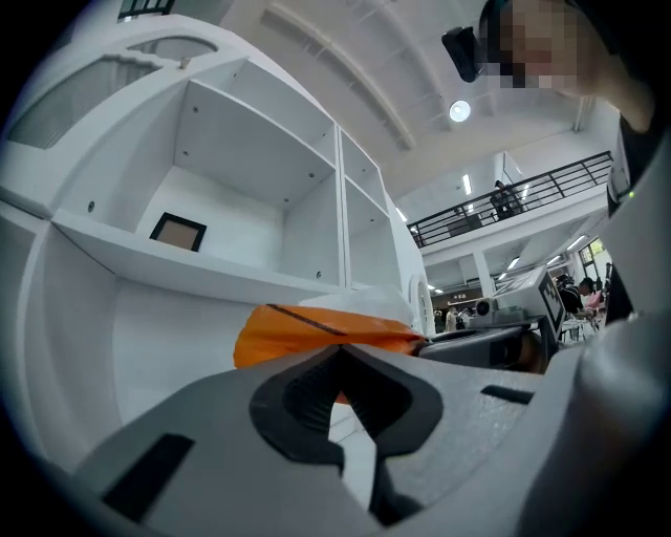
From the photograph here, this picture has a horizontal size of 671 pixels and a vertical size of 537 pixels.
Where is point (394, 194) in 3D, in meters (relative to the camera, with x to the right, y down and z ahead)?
(1.813, -2.277, 4.576)

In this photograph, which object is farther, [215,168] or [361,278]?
[361,278]

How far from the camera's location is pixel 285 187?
416 mm

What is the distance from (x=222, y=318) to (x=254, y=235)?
0.786ft

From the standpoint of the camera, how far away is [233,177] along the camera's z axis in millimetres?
358

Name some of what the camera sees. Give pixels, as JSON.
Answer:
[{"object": "round ceiling lamp", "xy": [459, 110]}, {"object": "balcony railing", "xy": [524, 190]}]

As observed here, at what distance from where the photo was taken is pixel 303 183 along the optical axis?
40.6 centimetres

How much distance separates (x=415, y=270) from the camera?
1594 mm

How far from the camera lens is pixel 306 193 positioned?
1.461 ft

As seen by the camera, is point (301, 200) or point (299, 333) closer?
point (299, 333)

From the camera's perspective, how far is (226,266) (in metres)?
0.147

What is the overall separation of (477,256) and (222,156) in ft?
13.570

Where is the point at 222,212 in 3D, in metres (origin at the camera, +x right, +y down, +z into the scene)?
(-0.311, -0.148, 0.364)

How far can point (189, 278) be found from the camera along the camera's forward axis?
163mm

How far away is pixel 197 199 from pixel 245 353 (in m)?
0.439

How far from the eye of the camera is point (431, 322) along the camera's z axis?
1461mm

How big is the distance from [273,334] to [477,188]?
6.286 m

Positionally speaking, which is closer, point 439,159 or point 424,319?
point 424,319
